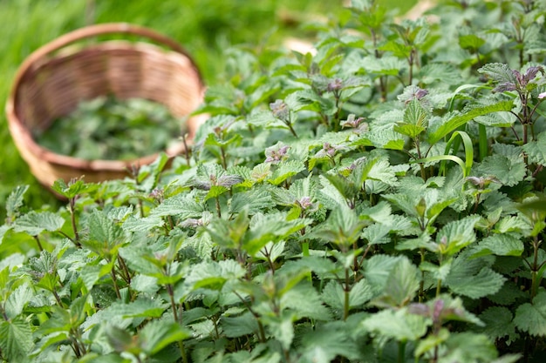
The difference in camera distance, the wicker basket @ (95, 79) minus the spot at (177, 275), is 105.6 cm.
The z-distance from the camera to the dark green leaf @ (38, 222) is 110.1 cm.
The distance from the camera to the nettle leaf @ (466, 117) is 101.6 cm.
